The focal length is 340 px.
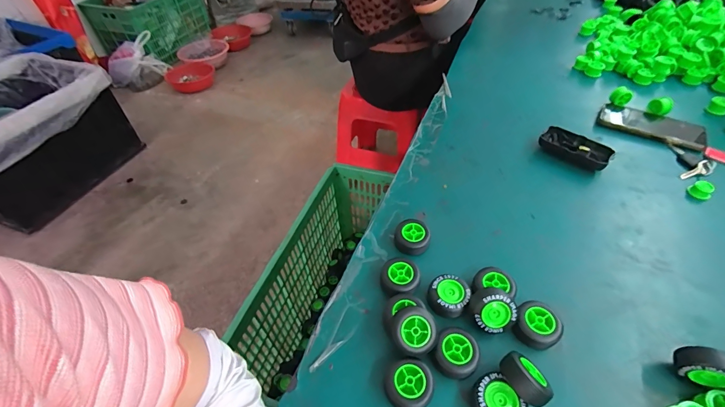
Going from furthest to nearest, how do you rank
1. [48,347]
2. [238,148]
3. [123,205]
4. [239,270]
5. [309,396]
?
[238,148] → [123,205] → [239,270] → [309,396] → [48,347]

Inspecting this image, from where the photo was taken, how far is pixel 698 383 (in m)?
0.332

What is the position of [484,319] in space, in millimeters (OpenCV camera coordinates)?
(135, 128, 372)

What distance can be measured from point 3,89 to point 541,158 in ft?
7.205

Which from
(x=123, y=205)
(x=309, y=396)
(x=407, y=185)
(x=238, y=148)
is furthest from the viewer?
(x=238, y=148)

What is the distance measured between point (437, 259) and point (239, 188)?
4.188 ft

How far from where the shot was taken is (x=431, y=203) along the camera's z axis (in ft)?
1.706

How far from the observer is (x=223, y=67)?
2.410 m

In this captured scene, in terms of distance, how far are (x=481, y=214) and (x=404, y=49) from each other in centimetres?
63.0

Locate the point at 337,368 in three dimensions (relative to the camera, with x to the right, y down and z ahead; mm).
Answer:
(-27, 180, 366)

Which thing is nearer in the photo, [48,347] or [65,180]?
[48,347]

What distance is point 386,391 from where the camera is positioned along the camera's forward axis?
341mm

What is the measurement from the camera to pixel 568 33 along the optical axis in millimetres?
923

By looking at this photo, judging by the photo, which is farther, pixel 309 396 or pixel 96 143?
pixel 96 143

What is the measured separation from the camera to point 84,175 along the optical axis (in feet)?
5.363

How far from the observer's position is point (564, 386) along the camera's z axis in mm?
347

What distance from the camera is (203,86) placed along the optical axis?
219.8cm

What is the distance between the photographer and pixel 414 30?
0.908 meters

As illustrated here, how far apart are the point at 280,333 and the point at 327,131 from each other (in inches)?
44.51

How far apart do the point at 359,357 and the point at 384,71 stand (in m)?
0.833

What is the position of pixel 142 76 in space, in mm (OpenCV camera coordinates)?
(-1448, -837, 2216)

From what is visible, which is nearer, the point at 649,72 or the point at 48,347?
the point at 48,347

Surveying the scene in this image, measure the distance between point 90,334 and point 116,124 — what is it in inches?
71.92
